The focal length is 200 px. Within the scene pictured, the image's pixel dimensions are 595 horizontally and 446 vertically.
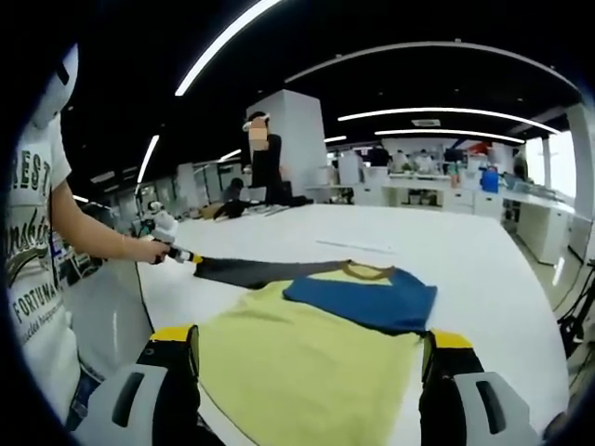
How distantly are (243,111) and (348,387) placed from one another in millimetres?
4337

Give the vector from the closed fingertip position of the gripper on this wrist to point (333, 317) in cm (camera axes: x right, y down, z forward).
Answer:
(3.2, 7.9, 19.3)

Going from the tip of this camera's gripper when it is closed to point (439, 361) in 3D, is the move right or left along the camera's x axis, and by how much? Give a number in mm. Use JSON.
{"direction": "right", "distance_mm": 48}

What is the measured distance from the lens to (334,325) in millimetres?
301

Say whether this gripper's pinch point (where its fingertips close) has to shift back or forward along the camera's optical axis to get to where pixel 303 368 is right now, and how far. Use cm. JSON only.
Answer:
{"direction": "forward", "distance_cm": 10.3}

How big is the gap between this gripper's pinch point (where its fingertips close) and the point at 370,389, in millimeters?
153

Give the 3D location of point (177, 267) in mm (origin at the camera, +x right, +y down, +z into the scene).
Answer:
(-489, 103, 616)

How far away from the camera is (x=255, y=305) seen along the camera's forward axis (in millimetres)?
375

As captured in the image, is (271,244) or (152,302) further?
(271,244)

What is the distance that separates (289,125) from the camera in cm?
276.9

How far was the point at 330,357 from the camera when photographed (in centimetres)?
24.4

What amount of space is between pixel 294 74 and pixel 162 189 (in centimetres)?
414.3

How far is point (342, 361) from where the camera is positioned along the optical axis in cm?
23.2

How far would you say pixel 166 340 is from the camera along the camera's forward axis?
0.236 ft

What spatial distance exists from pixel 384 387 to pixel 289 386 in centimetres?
12.1

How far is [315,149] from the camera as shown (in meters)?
3.244

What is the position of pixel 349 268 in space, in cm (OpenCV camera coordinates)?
(10.1, 7.2, 47.5)

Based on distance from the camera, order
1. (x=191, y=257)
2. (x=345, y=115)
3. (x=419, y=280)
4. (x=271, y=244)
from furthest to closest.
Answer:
(x=345, y=115) → (x=271, y=244) → (x=191, y=257) → (x=419, y=280)

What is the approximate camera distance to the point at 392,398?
0.529ft

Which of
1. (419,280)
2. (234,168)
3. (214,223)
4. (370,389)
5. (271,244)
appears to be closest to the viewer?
(370,389)

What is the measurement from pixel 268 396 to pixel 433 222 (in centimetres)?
83.1

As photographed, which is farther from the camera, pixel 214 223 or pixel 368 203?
pixel 368 203

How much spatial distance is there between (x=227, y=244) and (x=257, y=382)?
2.153ft

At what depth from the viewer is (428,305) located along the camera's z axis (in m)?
0.291

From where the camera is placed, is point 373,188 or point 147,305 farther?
point 373,188

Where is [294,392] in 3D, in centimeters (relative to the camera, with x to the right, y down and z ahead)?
(-1.7, 19.4, 19.5)

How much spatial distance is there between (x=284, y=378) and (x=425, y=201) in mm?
4774
